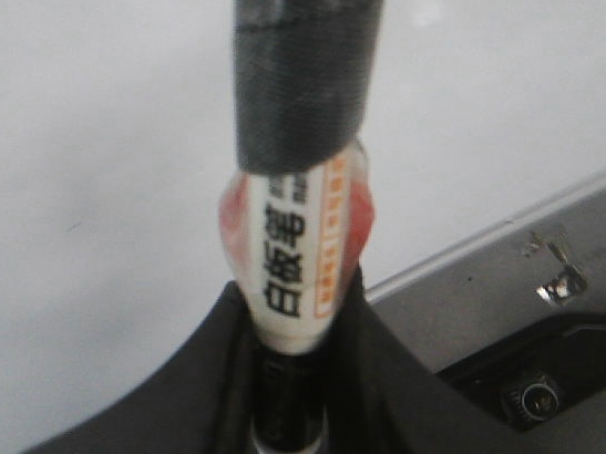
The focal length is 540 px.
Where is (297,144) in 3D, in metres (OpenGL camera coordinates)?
(-0.001, 0.012, -0.077)

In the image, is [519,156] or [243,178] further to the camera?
[519,156]

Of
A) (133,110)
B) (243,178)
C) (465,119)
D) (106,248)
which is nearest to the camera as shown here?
(243,178)

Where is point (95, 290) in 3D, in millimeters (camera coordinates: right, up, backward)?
(-100, -31, -264)

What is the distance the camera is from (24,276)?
240 mm

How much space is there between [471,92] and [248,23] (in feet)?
0.700

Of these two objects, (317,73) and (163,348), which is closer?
(317,73)

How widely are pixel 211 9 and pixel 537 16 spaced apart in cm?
14.8

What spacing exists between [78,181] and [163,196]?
36 mm

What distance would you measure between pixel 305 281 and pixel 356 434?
0.078 ft

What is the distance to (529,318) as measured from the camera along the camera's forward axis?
1005 millimetres

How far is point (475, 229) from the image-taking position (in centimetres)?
35.0

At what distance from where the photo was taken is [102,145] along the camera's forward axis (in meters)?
0.208

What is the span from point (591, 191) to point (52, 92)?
319 millimetres

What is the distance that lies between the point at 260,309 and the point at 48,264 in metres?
0.176

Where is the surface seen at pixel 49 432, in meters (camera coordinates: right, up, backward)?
(-0.156, -0.126, -0.340)

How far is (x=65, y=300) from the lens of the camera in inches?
10.29

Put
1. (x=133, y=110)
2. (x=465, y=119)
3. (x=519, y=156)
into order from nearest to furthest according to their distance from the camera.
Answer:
(x=133, y=110), (x=465, y=119), (x=519, y=156)

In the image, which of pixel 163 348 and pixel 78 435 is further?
pixel 163 348

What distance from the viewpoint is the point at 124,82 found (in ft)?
0.634

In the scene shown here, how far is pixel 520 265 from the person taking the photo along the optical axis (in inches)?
40.14

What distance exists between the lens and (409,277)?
35.9 cm

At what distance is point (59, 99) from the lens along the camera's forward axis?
0.188m
